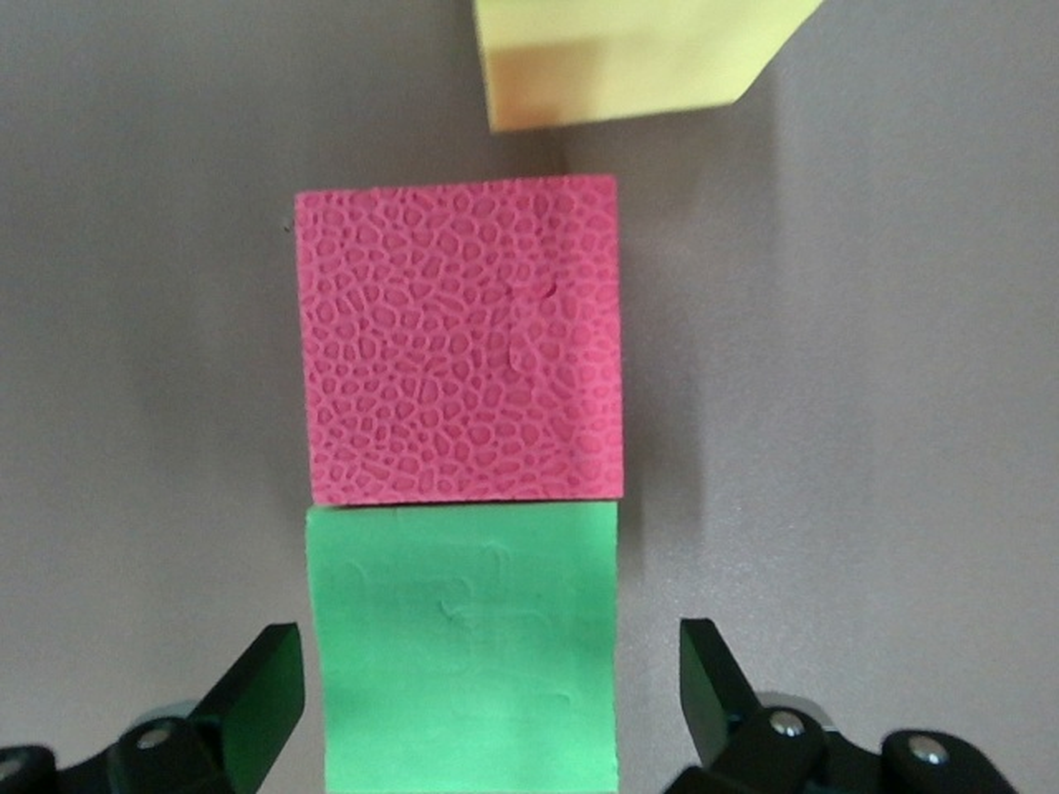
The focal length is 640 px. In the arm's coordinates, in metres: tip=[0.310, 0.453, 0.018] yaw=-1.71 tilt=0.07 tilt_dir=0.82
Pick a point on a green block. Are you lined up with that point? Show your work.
Green block: pixel (465, 616)
Going straight down, the gripper lands at: (491, 632)
Gap right in the image ≈ 0.001 m
Gap up in the image ≈ 0.023 m
Image right, in the arm's axes = (cos(yaw), sin(yaw)) = (cos(-1.71), sin(-1.71)) = (-0.139, -0.990)
Image up, in the arm's axes = (-sin(yaw), cos(yaw)) = (0.990, -0.139)
Move = gap right · image right + gap up · image up = 0.001 · (-0.139, -0.990) + 0.023 · (0.990, -0.139) = (0.023, -0.004) m
Goal = tip + move = (0.310, 0.453) + (0.023, -0.004) = (0.333, 0.449) m
Distance to move = √(0.023² + (-0.004)²) = 0.023 m
Lined up (within 0.02 m)? 0.023 ≥ 0.02, so no
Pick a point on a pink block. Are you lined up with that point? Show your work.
Pink block: pixel (460, 330)
Going straight down, the gripper lands at: (491, 632)
Gap right in the image ≈ 0.001 m
Gap up in the image ≈ 0.076 m
Image right, in the arm's axes = (cos(yaw), sin(yaw)) = (cos(-1.71), sin(-1.71)) = (-0.139, -0.990)
Image up, in the arm's axes = (-sin(yaw), cos(yaw)) = (0.990, -0.139)
Move = gap right · image right + gap up · image up = 0.001 · (-0.139, -0.990) + 0.076 · (0.990, -0.139) = (0.075, -0.012) m
Goal = tip + move = (0.310, 0.453) + (0.075, -0.012) = (0.385, 0.441) m
Distance to move = √(0.075² + (-0.012)²) = 0.076 m
Lined up (within 0.02 m)? 0.076 ≥ 0.02, so no
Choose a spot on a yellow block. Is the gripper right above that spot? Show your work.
Yellow block: pixel (565, 62)
Going straight down, the gripper lands at: (491, 632)
Gap right in the image ≈ 0.020 m
Gap up in the image ≈ 0.135 m
Image right, in the arm's axes = (cos(yaw), sin(yaw)) = (cos(-1.71), sin(-1.71)) = (-0.139, -0.990)
Image up, in the arm's axes = (-sin(yaw), cos(yaw)) = (0.990, -0.139)
Move = gap right · image right + gap up · image up = 0.020 · (-0.139, -0.990) + 0.135 · (0.990, -0.139) = (0.131, -0.039) m
Goal = tip + move = (0.310, 0.453) + (0.131, -0.039) = (0.441, 0.414) m
Distance to move = √(0.131² + (-0.039)²) = 0.137 m
Lined up (within 0.02 m)? 0.137 ≥ 0.02, so no
